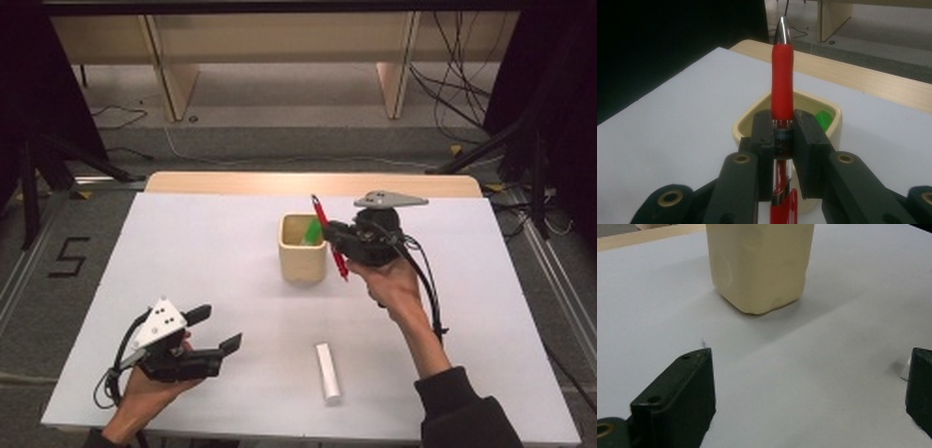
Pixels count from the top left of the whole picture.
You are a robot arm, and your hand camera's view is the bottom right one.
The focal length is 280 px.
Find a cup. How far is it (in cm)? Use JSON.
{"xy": [761, 250], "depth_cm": 23.2}
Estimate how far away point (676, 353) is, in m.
0.241
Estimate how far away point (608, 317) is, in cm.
26.7
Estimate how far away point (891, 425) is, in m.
0.209
